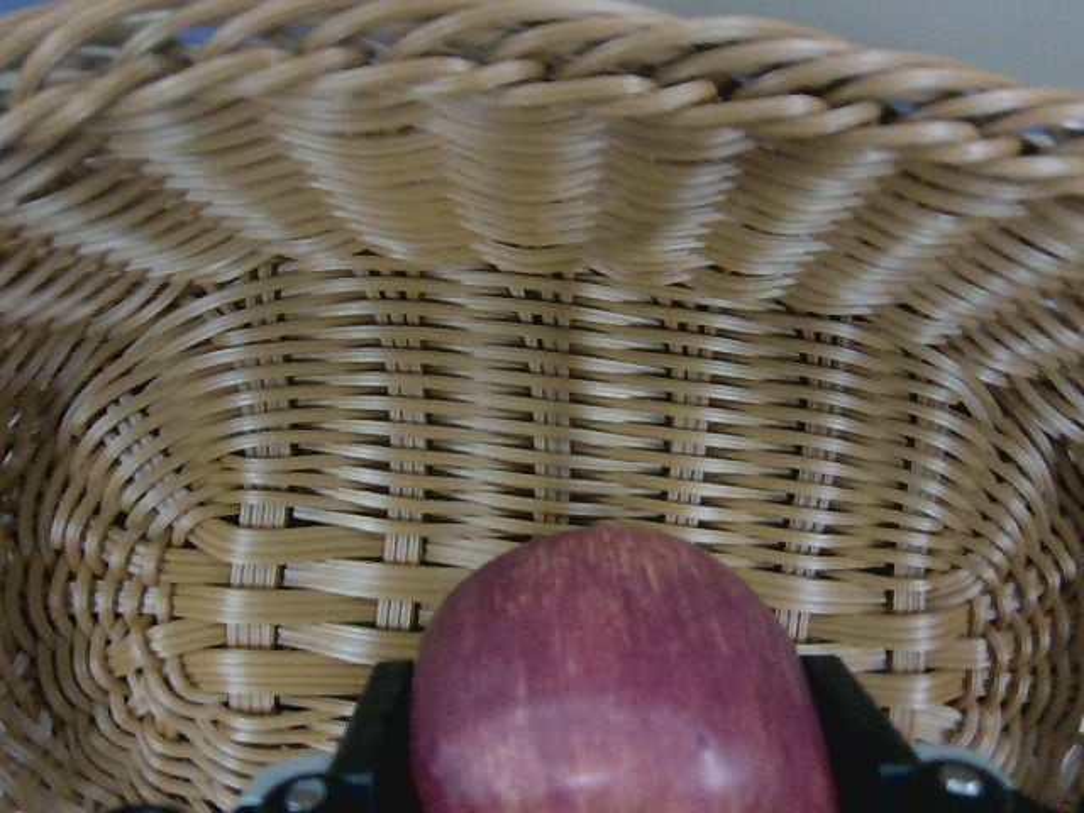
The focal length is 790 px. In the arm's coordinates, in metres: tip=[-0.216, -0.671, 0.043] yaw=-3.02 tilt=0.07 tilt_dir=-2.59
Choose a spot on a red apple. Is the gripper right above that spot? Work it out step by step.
Red apple: at (603, 673)
Going straight down, the gripper lands at: (603, 692)
Gap right in the picture: about -0.004 m
Gap up in the picture: about 0.019 m
Picture right, in the arm's axes = (cos(yaw), sin(yaw)) = (cos(-3.02), sin(-3.02)) = (-0.993, -0.121)
Picture up, in the arm's axes = (-sin(yaw), cos(yaw)) = (0.121, -0.993)
Move = gap right * picture right + gap up * picture up = -0.004 * (-0.993, -0.121) + 0.019 * (0.121, -0.993) = (0.006, -0.018) m
Goal = tip + move = (-0.216, -0.671) + (0.006, -0.018) = (-0.210, -0.689) m
Length of the move = sqrt(0.006^2 + (-0.018)^2) = 0.019 m
Lined up (within 0.02 m)? 0.019 < 0.02, so yes
